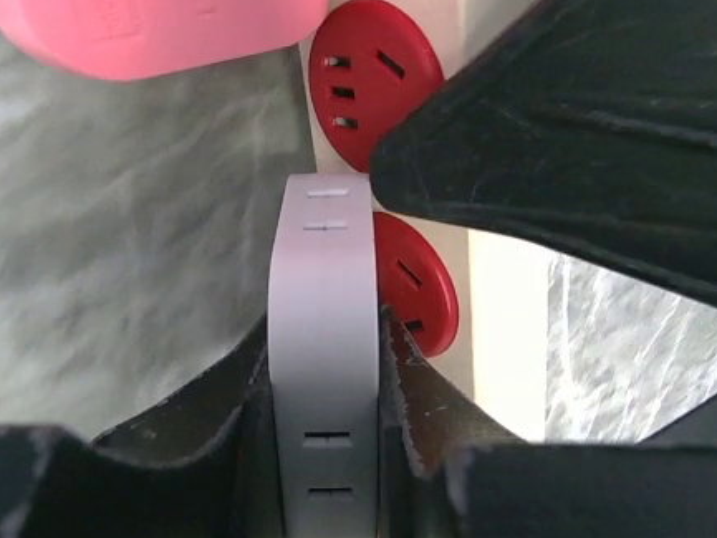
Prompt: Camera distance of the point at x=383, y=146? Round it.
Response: Approximately 11 centimeters.

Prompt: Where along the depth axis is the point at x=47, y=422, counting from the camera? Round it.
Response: Approximately 16 centimeters.

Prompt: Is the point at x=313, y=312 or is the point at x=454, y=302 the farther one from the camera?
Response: The point at x=454, y=302.

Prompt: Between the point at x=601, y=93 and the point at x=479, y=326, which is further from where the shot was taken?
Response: The point at x=479, y=326.

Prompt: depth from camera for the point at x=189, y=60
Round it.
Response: Approximately 10 centimeters.

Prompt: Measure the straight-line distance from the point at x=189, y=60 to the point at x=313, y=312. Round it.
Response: Approximately 4 centimeters.

